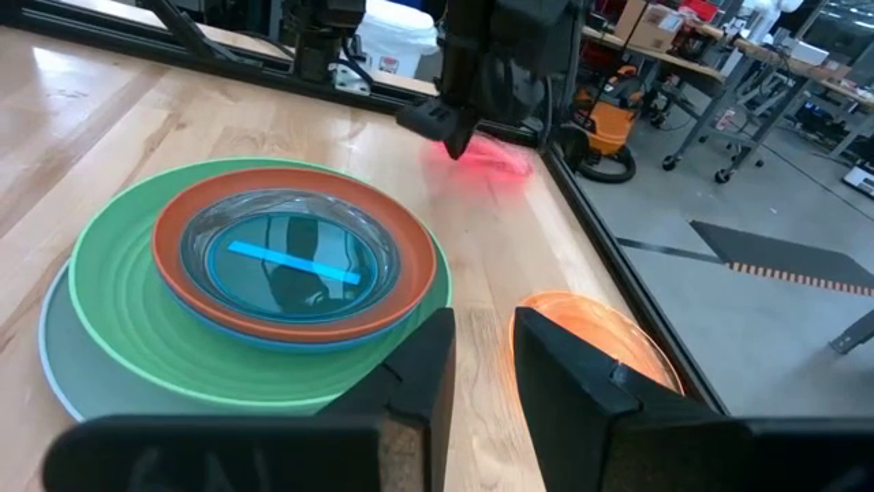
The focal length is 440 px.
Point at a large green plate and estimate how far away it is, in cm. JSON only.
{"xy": [186, 357], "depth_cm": 26.3}
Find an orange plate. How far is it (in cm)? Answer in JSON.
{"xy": [310, 179], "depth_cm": 38.7}
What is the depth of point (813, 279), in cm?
267.2
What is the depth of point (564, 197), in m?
0.61
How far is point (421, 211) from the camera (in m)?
0.48
